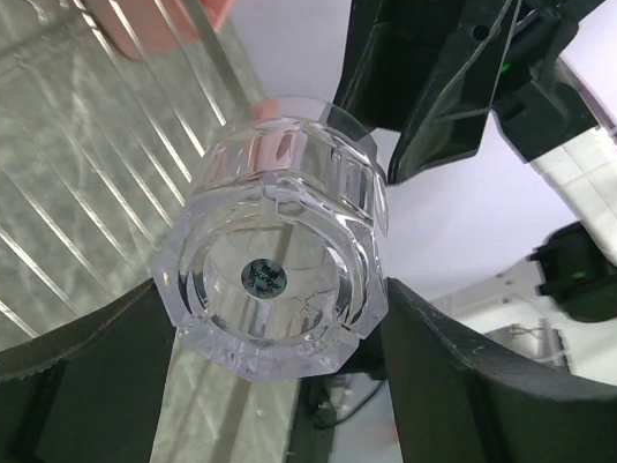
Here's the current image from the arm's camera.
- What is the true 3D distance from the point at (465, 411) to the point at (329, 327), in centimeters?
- It comes to 6.3 cm.
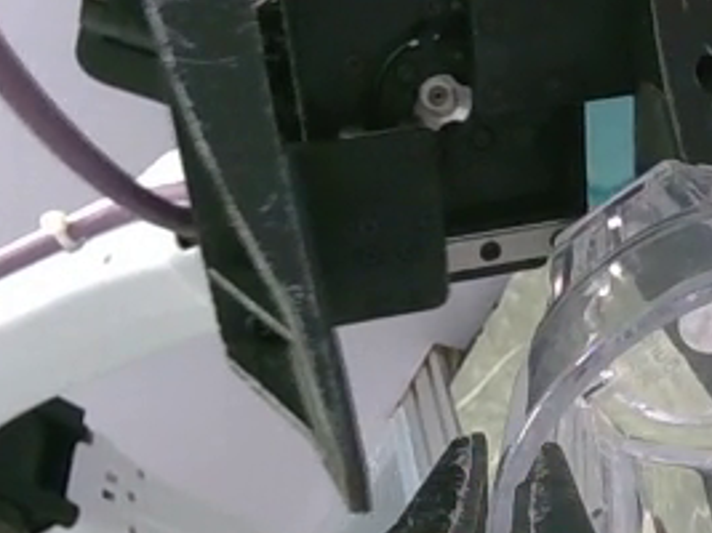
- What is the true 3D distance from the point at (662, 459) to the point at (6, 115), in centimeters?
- It comes to 67.8 cm.
